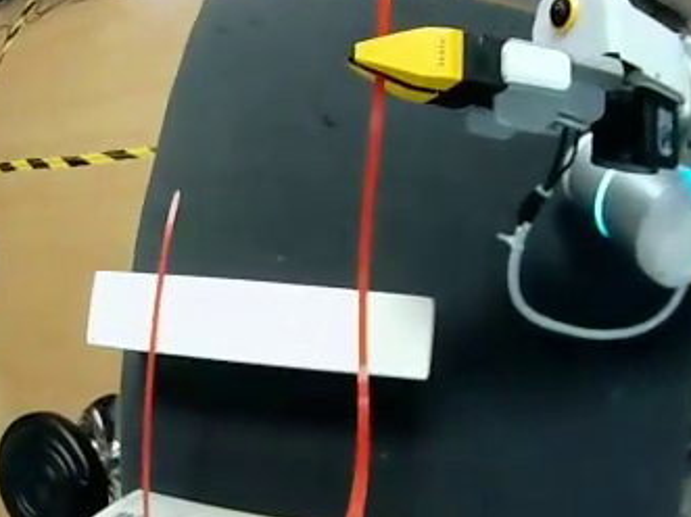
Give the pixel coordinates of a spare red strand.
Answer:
(149, 426)

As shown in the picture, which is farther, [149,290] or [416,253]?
[416,253]

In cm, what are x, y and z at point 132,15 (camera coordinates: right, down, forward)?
(-87.3, -106.2, 150.1)

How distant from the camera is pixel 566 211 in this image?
473 millimetres

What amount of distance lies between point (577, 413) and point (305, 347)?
316mm

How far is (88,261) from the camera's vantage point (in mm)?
1241

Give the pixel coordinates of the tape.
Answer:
[366,278]

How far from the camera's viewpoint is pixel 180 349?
1.040ft

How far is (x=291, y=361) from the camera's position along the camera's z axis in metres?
0.32

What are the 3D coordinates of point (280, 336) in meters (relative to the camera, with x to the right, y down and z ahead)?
(-0.048, 0.057, 0.321)

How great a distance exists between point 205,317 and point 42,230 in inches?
52.54

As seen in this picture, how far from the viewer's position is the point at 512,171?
48.3cm

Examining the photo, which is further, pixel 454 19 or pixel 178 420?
pixel 454 19

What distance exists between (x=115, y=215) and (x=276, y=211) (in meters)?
1.05

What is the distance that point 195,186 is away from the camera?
1.535 ft

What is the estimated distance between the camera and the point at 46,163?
4.356 ft

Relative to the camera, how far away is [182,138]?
483mm

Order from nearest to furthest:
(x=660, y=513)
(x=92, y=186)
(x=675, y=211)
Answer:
(x=675, y=211)
(x=660, y=513)
(x=92, y=186)

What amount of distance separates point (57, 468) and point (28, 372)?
632 mm
